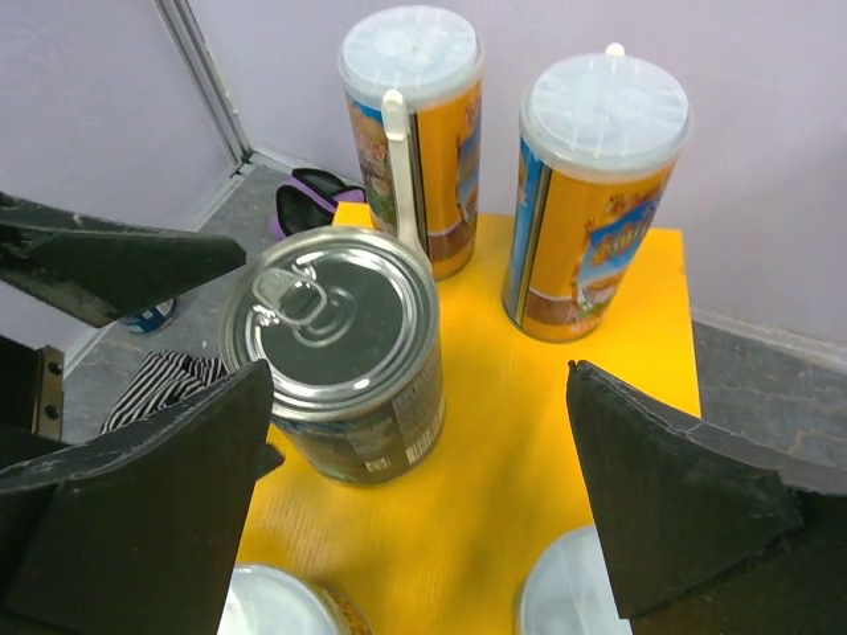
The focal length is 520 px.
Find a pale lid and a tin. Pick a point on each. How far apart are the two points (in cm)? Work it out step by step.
Pale lid: pixel (421, 52), depth ≈ 22.5 cm
Tin: pixel (336, 304), depth ≈ 20.6 cm
Offset across the image ≈ 11.6 cm
Depth offset = 22.5 - 20.6 = 1.9 cm
Straight-line distance = √(offset across the image² + depth offset²) = √(11.6² + 1.9²) = 11.8 cm
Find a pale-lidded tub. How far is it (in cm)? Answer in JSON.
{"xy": [604, 118], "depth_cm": 19.6}
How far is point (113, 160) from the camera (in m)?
0.747
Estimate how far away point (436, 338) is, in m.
0.196
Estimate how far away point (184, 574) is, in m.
0.095
